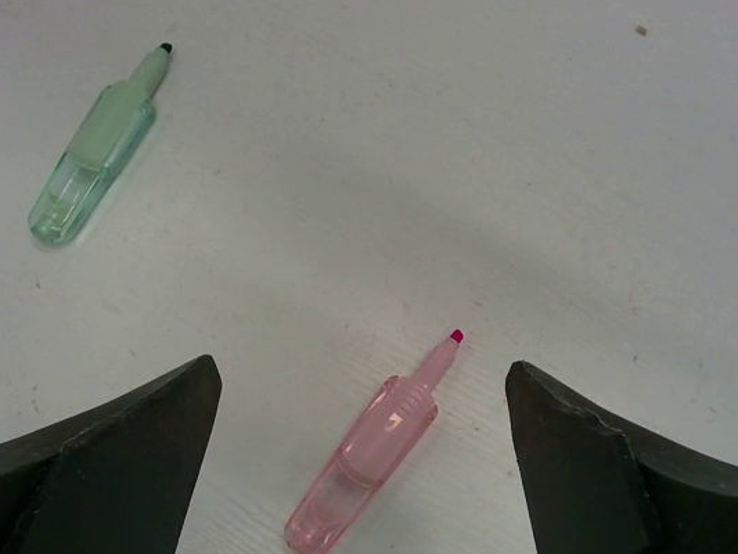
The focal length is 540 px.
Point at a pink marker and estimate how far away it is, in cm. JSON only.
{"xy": [371, 450], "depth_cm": 22.6}
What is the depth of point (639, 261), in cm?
26.2
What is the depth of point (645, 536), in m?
0.07
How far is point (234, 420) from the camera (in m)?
0.24
